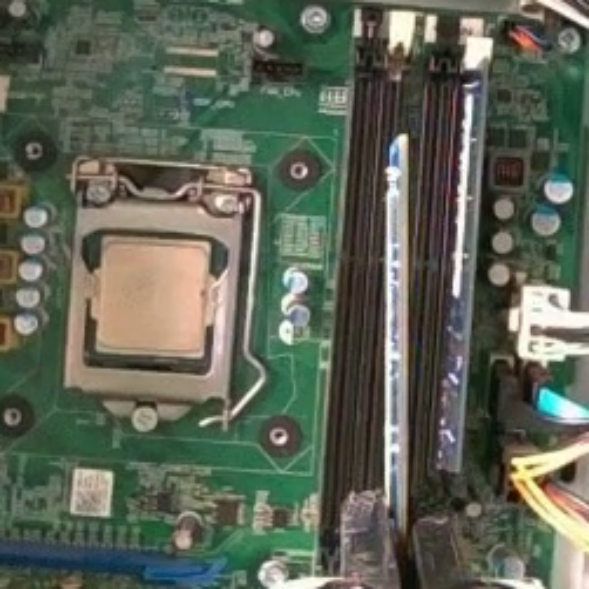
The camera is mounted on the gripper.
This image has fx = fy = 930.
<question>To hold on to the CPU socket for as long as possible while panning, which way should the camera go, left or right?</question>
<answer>left</answer>
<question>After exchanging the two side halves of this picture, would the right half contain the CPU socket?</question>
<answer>yes</answer>
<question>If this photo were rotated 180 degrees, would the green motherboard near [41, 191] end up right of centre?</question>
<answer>yes</answer>
